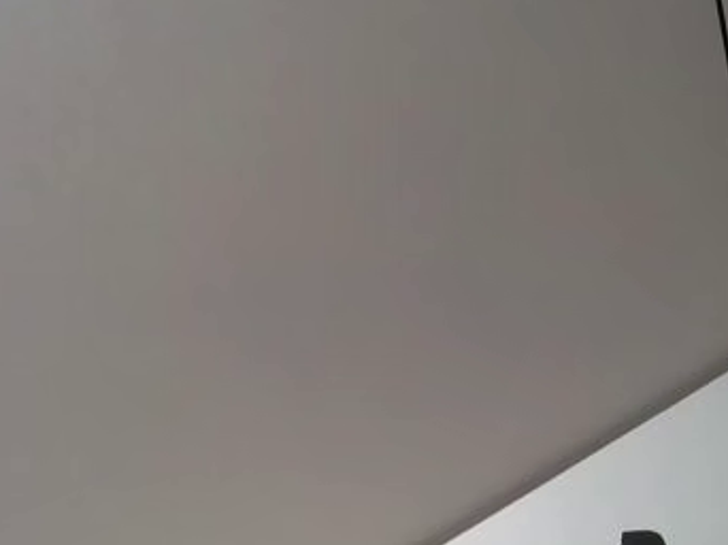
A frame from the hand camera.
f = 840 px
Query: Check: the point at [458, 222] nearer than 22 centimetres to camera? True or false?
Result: False.
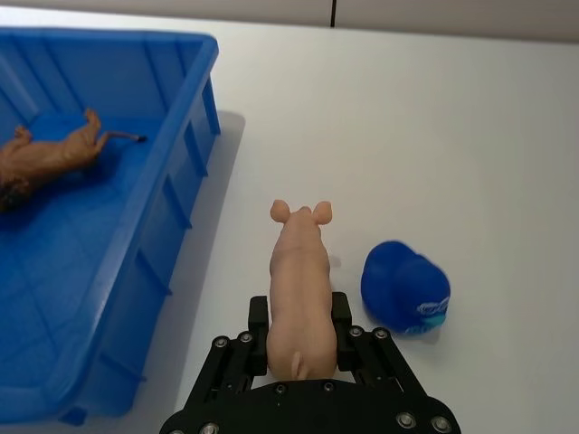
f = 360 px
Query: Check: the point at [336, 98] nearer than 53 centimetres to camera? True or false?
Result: True.
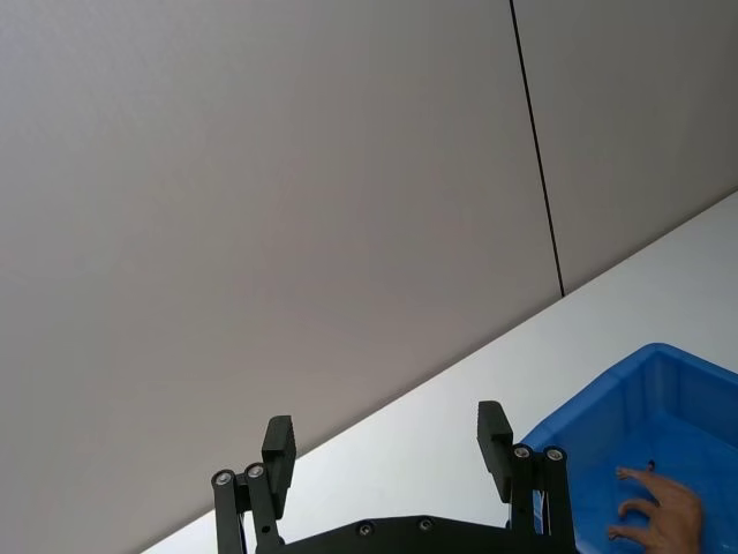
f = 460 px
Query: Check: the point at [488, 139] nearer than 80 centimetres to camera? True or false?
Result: True.
